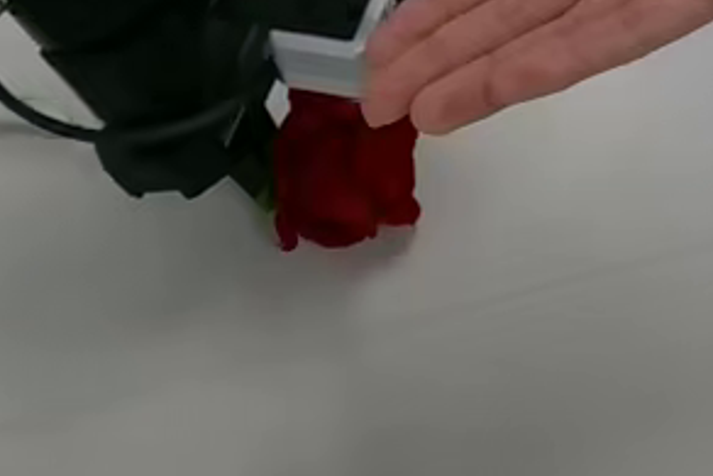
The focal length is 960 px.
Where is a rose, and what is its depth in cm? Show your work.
Location: (328, 174)
Edges: (273, 171), (412, 166)
Size in the image = sqrt((412 - 273)**2 + (171 - 166)**2) = 139 px
Real size ~ 6.5 cm
Distance from the camera = focal length * real size / size in the image = 960 * 6.5 / 139 = 44.9 cm
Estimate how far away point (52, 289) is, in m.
0.482
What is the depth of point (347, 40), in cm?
36.2
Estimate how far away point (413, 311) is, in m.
0.452
